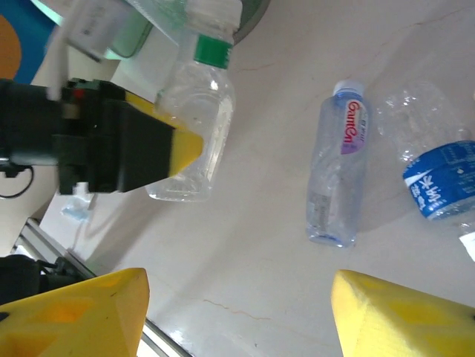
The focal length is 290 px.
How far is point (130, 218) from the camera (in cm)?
50.5
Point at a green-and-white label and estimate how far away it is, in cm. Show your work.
Location: (213, 51)
Endpoints: (209, 65), (216, 38)
Span in the image = √((216 - 209)² + (65 - 38)²) = 28 px
Physical span ≈ 1.9 cm
Depth = focal length · physical span / span in the image = 290 · 1.9 / 28 = 19.7 cm
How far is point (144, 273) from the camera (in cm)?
9.2
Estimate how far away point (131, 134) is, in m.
0.185
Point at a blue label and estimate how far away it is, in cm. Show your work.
Location: (439, 178)
Endpoints: (434, 149), (458, 201)
Span in the image = √((458 - 434)² + (201 - 149)²) = 57 px
Physical span ≈ 4.5 cm
Depth = focal length · physical span / span in the image = 290 · 4.5 / 57 = 22.9 cm
